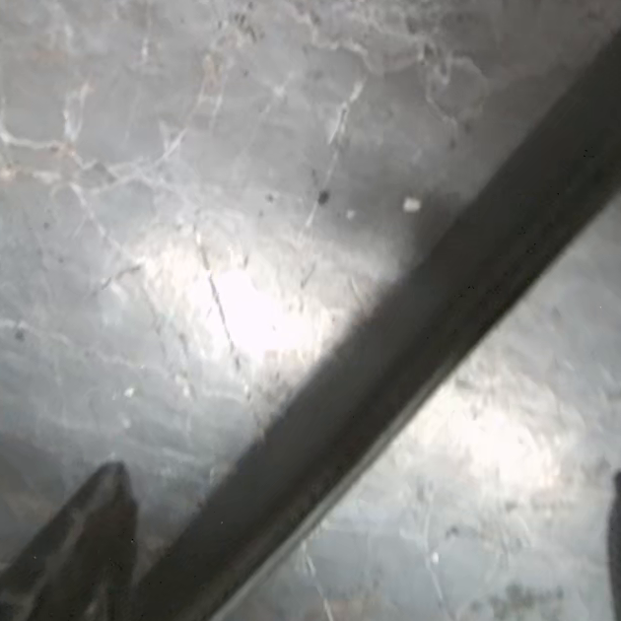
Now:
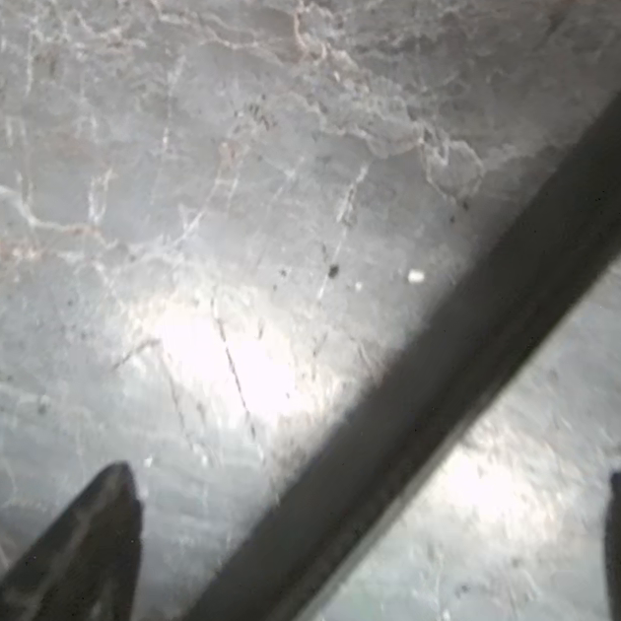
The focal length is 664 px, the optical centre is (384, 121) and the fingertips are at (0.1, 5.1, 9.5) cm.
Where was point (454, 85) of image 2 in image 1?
out of view
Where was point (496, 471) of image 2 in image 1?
[491, 413]
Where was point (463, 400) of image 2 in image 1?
[436, 356]
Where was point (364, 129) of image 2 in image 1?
[358, 43]
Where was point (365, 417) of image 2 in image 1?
[353, 352]
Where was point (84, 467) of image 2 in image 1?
[62, 399]
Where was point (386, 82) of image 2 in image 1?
out of view
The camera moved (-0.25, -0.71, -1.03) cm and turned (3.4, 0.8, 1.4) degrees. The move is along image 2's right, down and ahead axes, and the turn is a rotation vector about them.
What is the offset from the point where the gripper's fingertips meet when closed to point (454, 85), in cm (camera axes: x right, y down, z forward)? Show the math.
Match in image 1: out of view, so can't triangulate
Depth ≈ 12.1 cm
Right of the camera = (x − centre x) × depth ÷ focal length = (454 − 384) × 12.1 ÷ 664 = 1.3 cm
Down from the camera = (y − centre y) × depth ÷ focal length = (85 − 121) × 12.1 ÷ 664 = -0.7 cm
Offset = (right, down, depth) − fingertips = (1.3, -0.7, 12.1) − (0.1, 5.1, 9.5) = (1.2, -5.8, 2.6) cm
Would closing now pinch that exact spot? no
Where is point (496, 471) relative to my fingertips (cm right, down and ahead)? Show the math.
Match in image 1: (491, 413)
Lens distortion: small, but non-square pixels can throw off triangulation
Depth ≈ 13.4 cm
Right of the camera ≈ 2.3 cm
Down from the camera ≈ 6.6 cm
Offset = (right, down, depth) − fingertips = (2.3, 6.6, 13.4) − (0.1, 5.1, 9.5) = (2.2, 1.5, 3.9) cm
Would closing now pinch that exact spot? no
